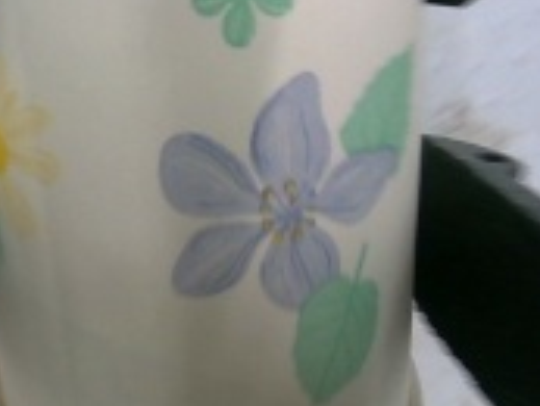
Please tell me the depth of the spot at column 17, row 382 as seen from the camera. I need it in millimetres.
around 91 millimetres
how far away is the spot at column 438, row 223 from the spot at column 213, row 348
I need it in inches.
around 2 inches
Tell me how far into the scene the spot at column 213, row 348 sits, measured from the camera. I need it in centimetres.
around 8 centimetres
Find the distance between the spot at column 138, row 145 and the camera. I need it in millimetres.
around 74 millimetres
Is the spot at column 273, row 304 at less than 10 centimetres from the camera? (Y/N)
Y
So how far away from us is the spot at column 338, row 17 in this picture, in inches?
around 3 inches
